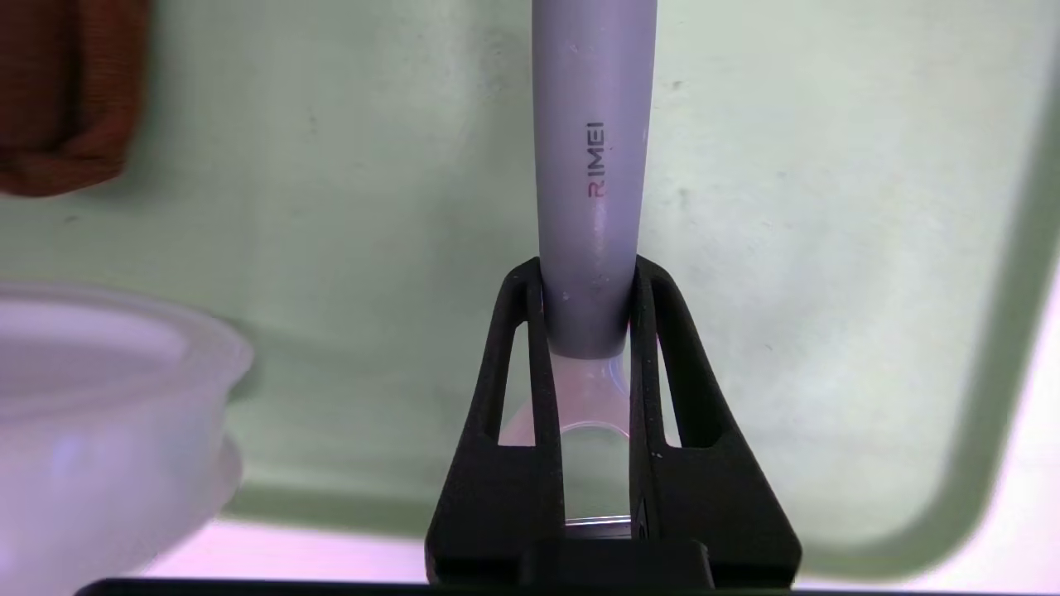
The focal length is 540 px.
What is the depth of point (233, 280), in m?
0.167
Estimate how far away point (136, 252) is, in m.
0.165
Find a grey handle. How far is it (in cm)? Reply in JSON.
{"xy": [594, 34], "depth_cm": 10.2}
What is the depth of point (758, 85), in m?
0.160
